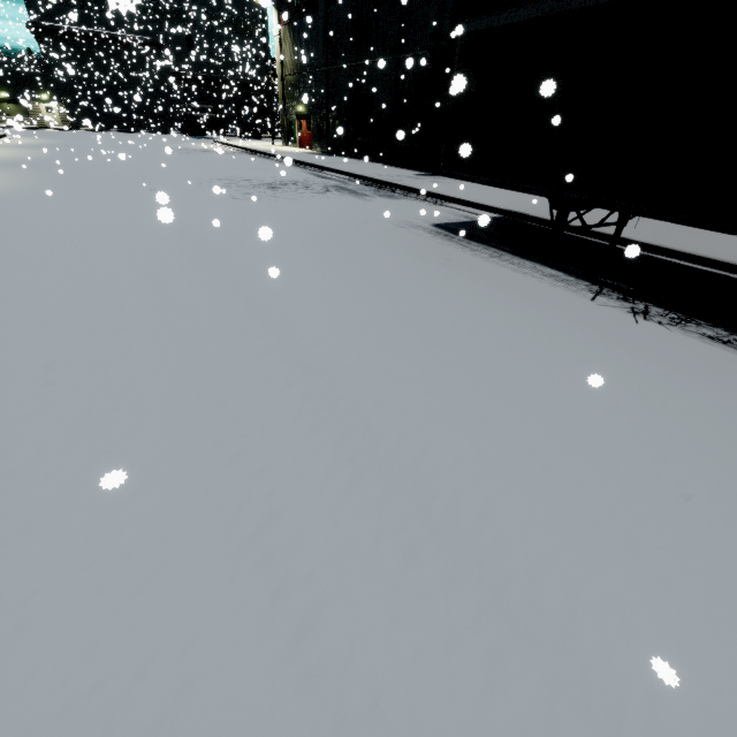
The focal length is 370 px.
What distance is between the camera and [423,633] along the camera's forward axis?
185cm

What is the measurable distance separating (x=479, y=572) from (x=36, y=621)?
2.29 meters

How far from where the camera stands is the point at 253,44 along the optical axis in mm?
48406

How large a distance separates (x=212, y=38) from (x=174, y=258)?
58.0 metres

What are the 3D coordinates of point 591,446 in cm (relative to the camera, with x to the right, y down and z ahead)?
(183, 64, 302)

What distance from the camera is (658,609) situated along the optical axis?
1.99m

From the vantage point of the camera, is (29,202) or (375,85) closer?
(29,202)

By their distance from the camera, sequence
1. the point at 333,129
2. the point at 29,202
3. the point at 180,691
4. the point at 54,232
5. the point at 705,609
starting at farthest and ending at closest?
the point at 333,129 → the point at 29,202 → the point at 54,232 → the point at 705,609 → the point at 180,691

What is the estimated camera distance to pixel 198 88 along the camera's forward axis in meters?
47.6

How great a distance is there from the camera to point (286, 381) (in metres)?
3.56

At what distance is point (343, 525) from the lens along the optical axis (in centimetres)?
232

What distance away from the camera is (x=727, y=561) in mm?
2248

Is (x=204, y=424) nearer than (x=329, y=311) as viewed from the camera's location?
Yes

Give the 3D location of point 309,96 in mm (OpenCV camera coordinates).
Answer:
(-4436, -20370, 27562)

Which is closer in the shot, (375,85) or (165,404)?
(165,404)

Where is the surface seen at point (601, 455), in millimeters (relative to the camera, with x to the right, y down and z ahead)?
(1861, 694, 2941)

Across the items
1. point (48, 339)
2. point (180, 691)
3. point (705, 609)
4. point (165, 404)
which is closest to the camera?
point (180, 691)

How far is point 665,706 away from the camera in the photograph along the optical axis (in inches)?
65.1

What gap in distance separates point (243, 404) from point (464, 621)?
231 centimetres

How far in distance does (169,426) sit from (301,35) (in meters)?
33.9

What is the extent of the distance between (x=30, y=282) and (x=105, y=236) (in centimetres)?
260

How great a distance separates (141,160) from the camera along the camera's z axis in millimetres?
19562

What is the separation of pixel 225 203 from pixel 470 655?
39.6 ft
